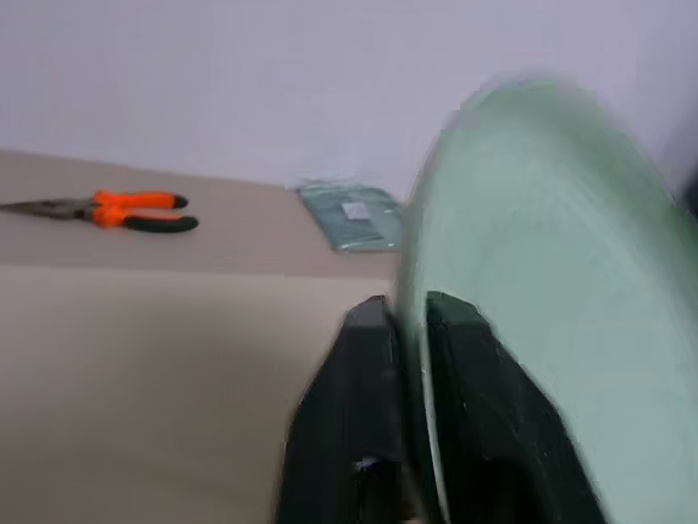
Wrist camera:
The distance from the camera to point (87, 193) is 50.2 cm.
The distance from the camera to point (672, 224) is 18.6 cm.
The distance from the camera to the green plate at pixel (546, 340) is 14.6 cm.
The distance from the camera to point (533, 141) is 15.8 cm.
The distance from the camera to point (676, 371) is 18.5 cm.
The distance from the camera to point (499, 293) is 13.5 cm.
